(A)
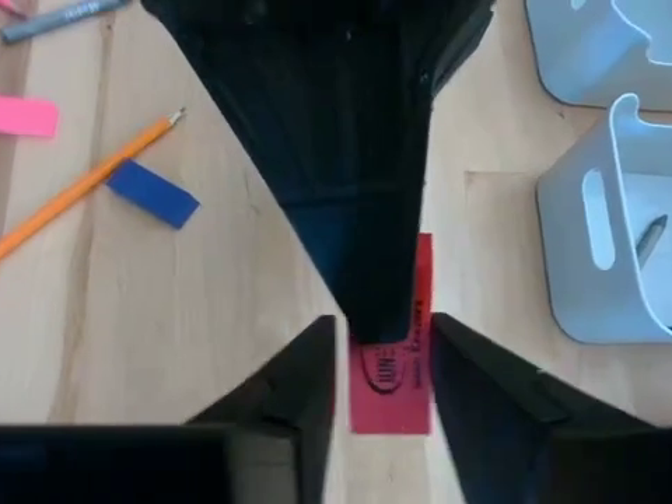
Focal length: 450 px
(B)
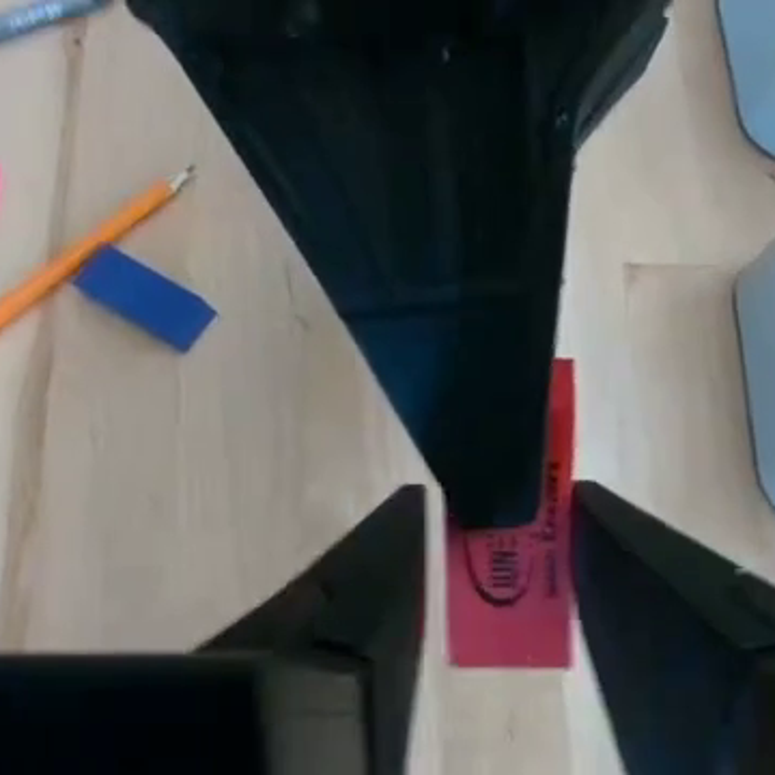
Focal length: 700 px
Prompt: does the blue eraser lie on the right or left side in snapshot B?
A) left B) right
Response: A) left

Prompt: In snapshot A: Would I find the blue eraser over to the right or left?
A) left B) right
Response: A) left

